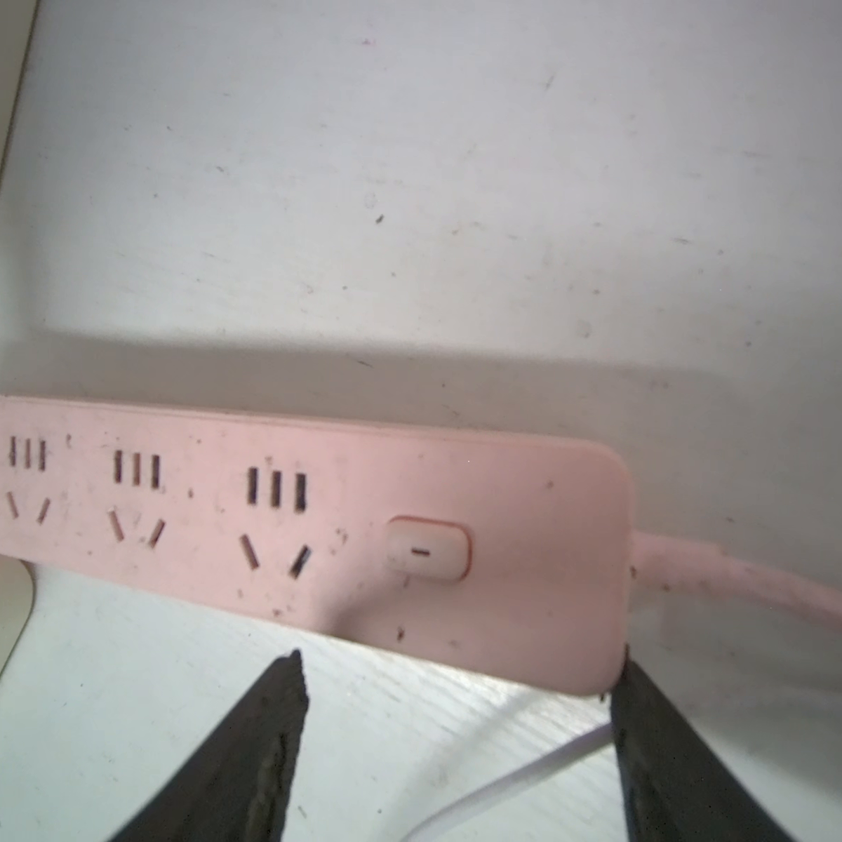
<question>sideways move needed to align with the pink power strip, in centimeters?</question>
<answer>left by 0.2</answer>
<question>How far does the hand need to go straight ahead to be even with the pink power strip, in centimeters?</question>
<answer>0.9</answer>
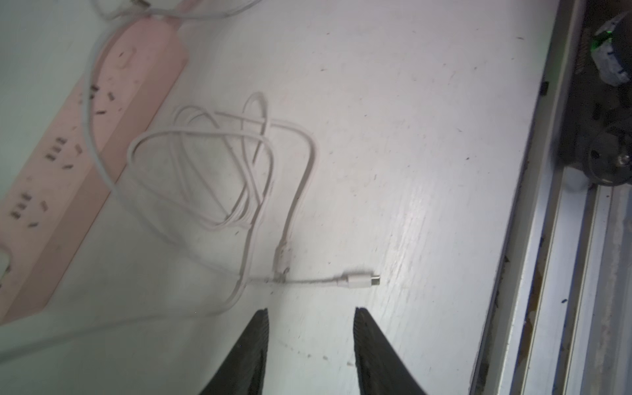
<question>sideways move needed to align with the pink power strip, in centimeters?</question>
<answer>left by 17.6</answer>
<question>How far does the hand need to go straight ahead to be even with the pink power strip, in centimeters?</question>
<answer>7.2</answer>
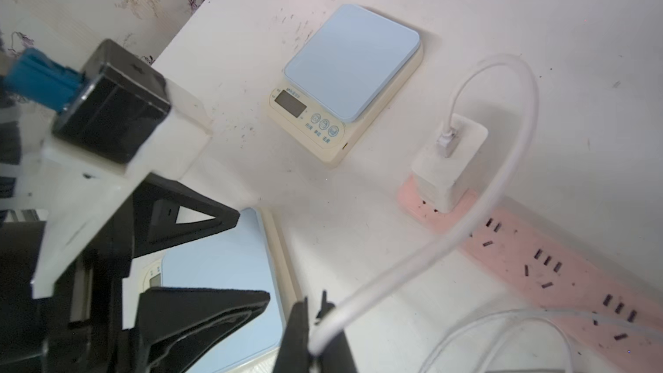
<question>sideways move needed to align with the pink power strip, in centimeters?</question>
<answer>right by 16.8</answer>
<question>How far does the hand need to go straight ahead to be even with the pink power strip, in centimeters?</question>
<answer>8.8</answer>
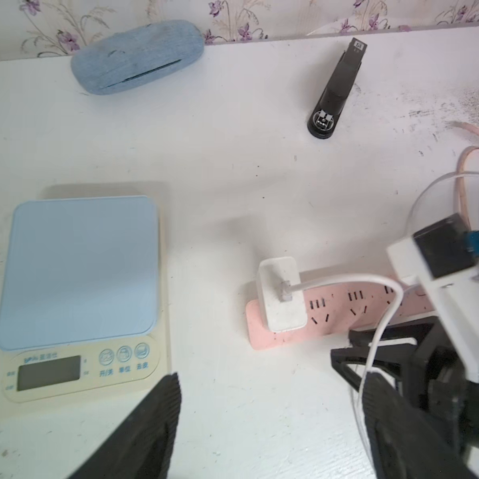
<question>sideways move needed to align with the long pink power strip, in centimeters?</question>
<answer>right by 7.4</answer>
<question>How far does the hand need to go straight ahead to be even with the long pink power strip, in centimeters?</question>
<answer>15.2</answer>
